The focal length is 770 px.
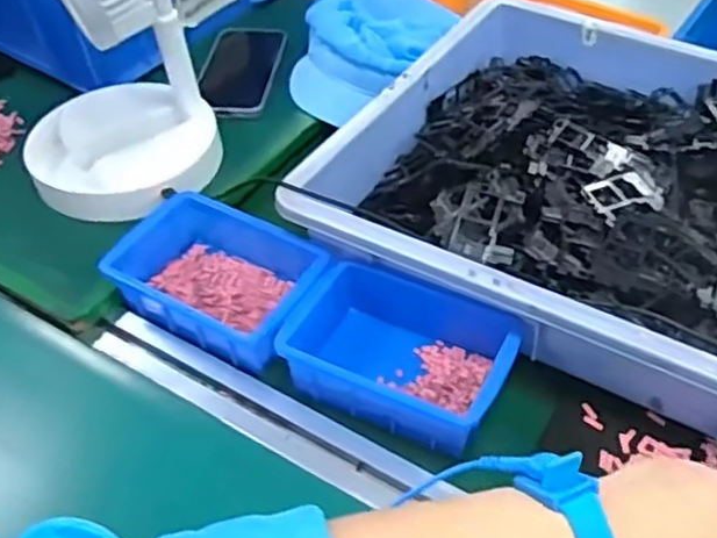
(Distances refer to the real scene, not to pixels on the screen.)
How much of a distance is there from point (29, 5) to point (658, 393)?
0.62 m

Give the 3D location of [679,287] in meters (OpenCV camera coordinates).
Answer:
(0.218, 0.012, 0.503)

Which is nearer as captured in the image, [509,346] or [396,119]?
[509,346]

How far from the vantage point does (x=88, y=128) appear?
0.69 meters

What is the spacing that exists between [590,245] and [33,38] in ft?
1.77

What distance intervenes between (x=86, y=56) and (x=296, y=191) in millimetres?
270

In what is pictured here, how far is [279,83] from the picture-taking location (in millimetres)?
757

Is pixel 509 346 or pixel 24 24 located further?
pixel 24 24

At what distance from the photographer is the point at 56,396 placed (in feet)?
2.34

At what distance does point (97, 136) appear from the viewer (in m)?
0.69

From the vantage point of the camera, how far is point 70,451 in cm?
72.7

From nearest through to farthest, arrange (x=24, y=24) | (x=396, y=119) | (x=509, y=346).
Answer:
(x=509, y=346)
(x=396, y=119)
(x=24, y=24)

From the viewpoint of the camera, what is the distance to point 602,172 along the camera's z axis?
580 mm

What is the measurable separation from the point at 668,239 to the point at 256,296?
1.000 ft

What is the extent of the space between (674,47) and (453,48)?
0.20 metres

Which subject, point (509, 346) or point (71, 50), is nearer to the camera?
point (509, 346)

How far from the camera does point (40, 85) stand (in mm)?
752

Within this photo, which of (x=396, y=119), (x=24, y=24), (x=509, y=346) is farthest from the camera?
(x=24, y=24)

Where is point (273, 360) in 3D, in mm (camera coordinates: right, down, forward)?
(-57, 64, 542)

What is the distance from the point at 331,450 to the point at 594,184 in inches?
10.90

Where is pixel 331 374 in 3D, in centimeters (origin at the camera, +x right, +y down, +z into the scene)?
(-1.6, 6.9, 50.5)

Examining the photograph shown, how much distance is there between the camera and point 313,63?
74.8 cm

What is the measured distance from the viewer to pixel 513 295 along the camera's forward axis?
0.48 metres
